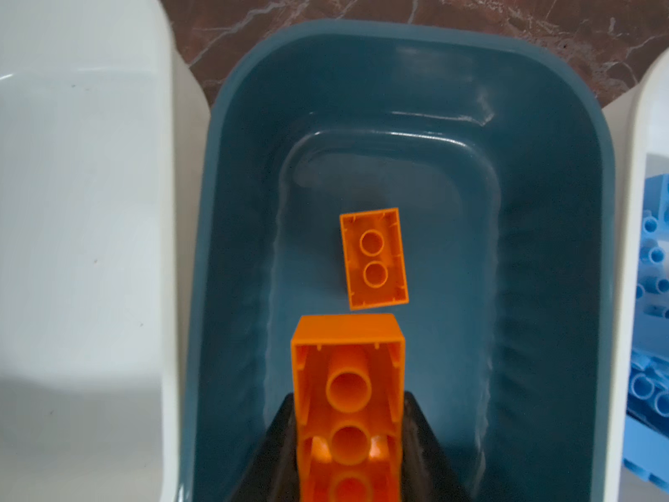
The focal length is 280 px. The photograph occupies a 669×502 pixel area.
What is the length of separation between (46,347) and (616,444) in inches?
11.46

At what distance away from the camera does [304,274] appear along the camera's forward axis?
0.567 ft

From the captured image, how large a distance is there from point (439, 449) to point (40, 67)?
0.869ft

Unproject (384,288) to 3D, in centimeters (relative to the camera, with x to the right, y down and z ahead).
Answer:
(2.8, 1.9, 15.4)

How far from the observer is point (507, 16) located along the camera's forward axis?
17.4cm

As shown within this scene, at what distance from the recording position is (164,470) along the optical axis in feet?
0.360

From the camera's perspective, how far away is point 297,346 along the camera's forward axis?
0.251 feet

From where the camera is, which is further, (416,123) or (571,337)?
(416,123)

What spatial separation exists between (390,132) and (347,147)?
27mm

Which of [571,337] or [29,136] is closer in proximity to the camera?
[571,337]

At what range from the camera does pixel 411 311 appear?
17.1cm

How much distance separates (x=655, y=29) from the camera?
17.1cm

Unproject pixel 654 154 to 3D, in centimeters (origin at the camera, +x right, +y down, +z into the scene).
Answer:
(20.4, -5.7, 16.7)

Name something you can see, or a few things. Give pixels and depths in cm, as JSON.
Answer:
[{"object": "held orange brick", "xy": [347, 368], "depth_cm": 7.2}]

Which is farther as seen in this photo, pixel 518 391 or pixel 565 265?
pixel 518 391

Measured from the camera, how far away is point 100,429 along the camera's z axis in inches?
6.85

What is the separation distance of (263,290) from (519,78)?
0.525 ft

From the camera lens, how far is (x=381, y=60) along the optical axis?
12.0 centimetres
